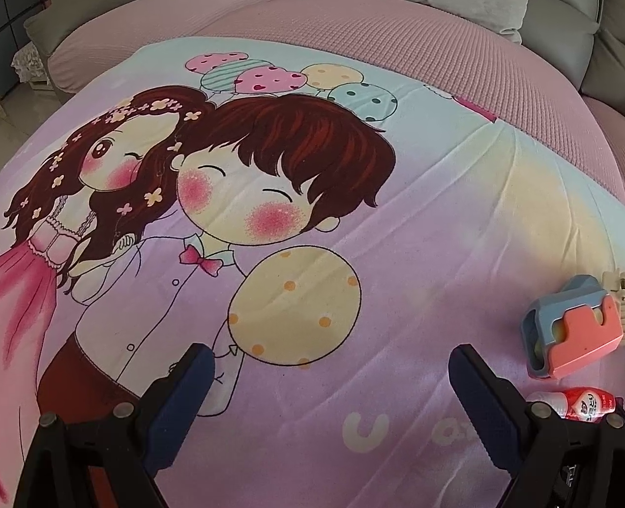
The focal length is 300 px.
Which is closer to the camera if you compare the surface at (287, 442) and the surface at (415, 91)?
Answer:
the surface at (287, 442)
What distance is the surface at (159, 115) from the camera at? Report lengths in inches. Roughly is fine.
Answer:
approximately 8 inches
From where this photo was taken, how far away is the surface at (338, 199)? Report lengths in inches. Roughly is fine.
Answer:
approximately 7 inches
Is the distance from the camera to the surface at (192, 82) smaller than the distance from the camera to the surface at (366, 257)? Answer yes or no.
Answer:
no
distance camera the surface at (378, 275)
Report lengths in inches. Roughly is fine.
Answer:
approximately 6 inches
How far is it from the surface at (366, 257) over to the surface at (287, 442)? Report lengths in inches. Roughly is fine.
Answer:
approximately 4 inches
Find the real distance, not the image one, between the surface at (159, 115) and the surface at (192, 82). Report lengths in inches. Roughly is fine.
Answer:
approximately 2 inches
